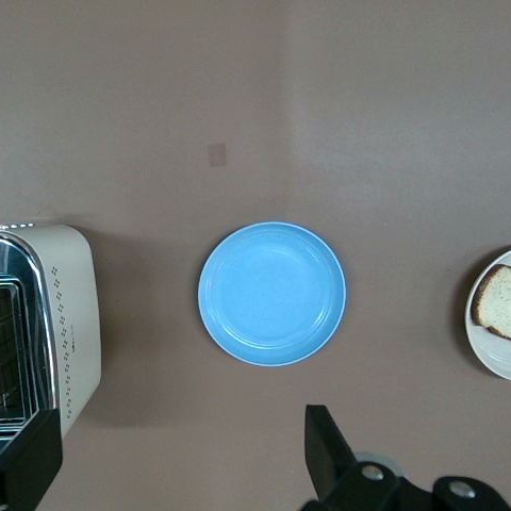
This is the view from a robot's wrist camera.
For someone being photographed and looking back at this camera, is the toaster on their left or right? right
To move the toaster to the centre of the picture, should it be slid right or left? right
